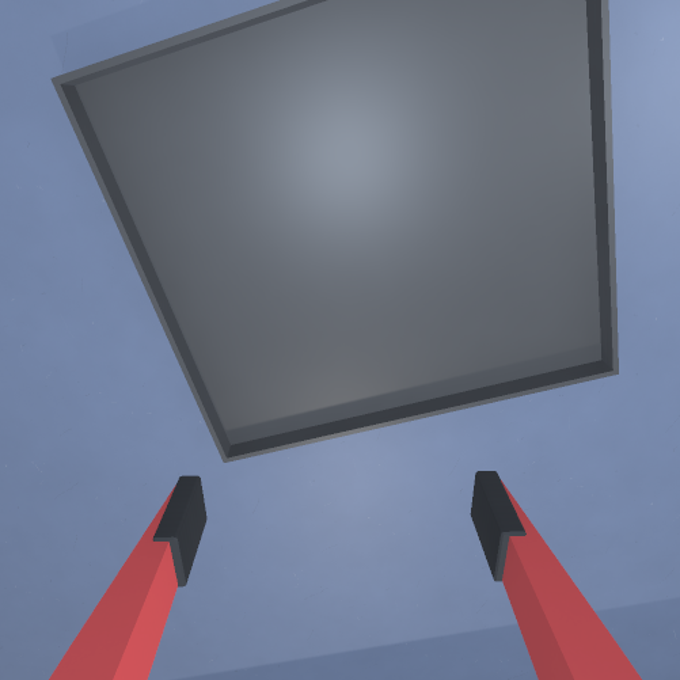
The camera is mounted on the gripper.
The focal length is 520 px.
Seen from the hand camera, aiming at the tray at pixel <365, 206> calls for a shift up.
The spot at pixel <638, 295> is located 33.8 centimeters from the end effector's fingertips.
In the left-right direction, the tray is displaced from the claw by 2.2 centimeters right.
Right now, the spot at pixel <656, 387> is 37.4 centimeters from the gripper tips.
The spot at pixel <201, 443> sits 31.7 centimeters from the gripper's fingertips.
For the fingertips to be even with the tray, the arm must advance 24.8 centimeters.
